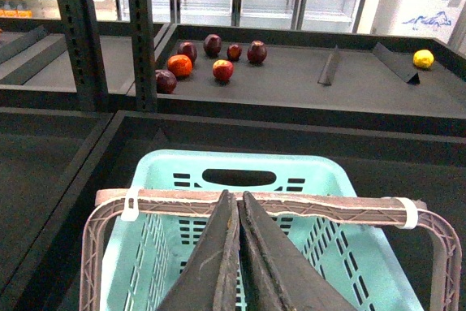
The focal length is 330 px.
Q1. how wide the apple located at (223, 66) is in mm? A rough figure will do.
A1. 72

